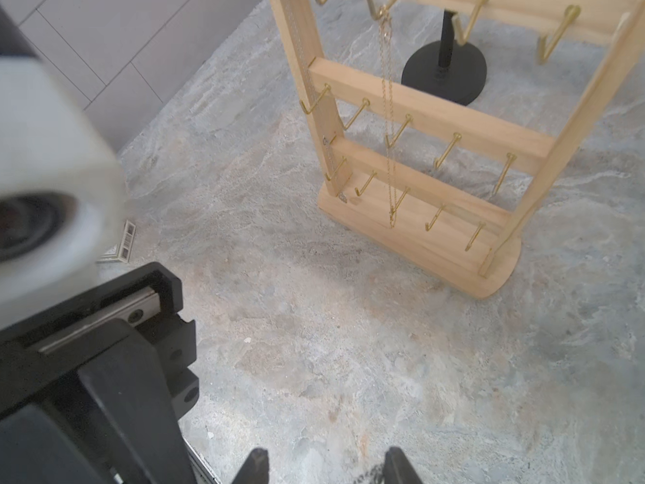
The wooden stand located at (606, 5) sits 13.6 cm from the camera.
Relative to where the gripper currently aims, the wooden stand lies 11.6 cm to the right and 12.1 cm up.
